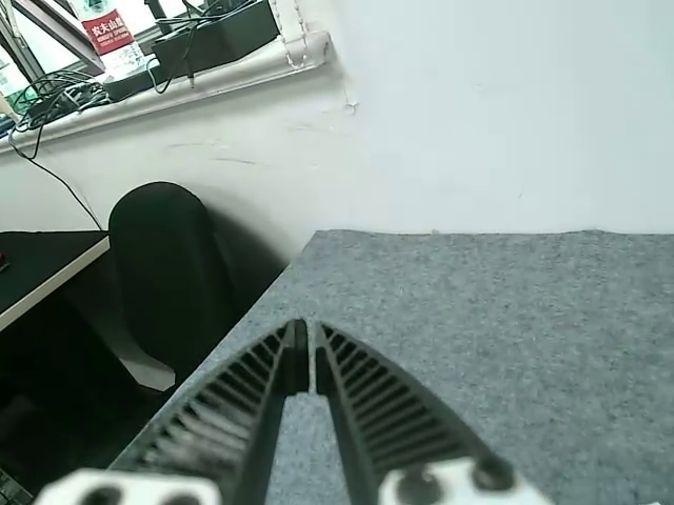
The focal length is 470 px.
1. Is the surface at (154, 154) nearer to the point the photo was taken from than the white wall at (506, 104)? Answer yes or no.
No.
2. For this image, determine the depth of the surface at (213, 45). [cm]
66 centimeters.
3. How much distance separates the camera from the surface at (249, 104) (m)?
0.68 meters.
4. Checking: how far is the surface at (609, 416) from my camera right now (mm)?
348 millimeters.
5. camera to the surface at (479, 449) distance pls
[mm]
83 millimeters.
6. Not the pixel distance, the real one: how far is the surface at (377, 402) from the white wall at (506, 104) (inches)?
19 inches.
